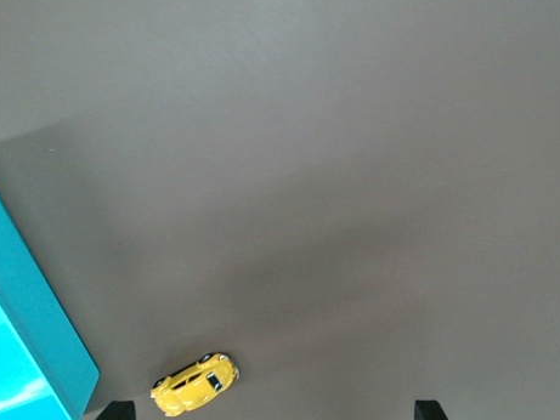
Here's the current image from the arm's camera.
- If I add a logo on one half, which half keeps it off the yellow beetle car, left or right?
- right
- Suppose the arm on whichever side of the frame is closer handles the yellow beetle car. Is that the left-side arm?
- yes
